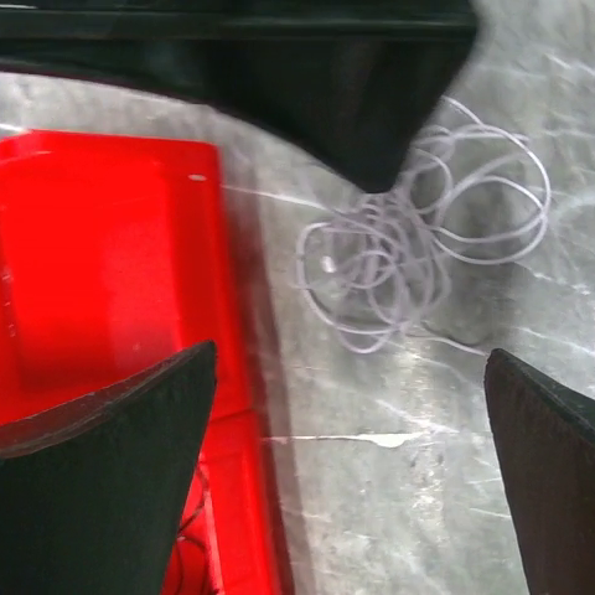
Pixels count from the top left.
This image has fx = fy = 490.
Ignoring sideways offset, the red tray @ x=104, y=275 is ahead of the fingertips along the gripper's pointing direction by 96 mm.
I need to move sideways to line up with the red tray, and the move is 140 mm left.
